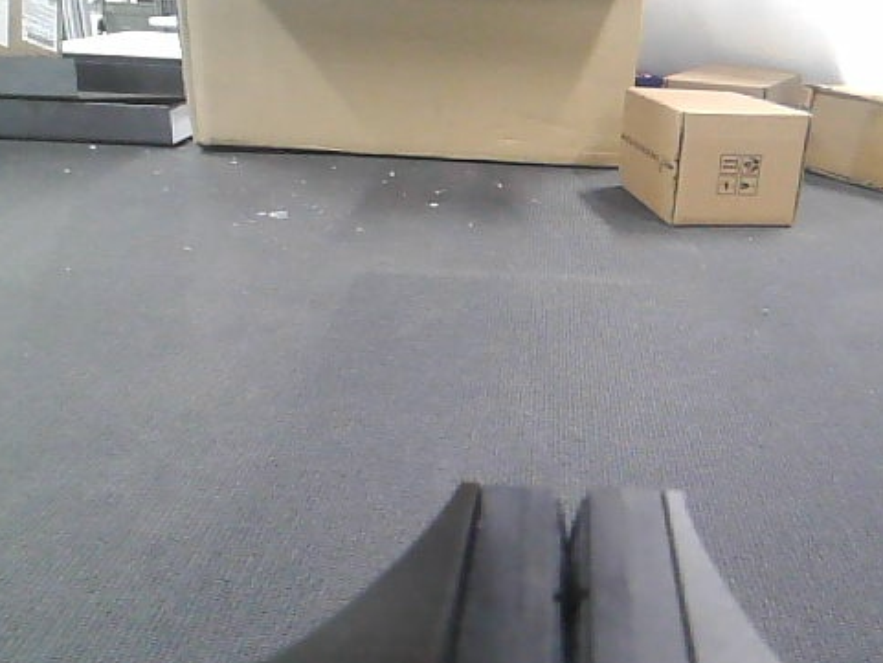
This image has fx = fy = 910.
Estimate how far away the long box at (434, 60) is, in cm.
90.2
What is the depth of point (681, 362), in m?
0.513
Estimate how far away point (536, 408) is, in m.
0.449
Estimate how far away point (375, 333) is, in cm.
52.4
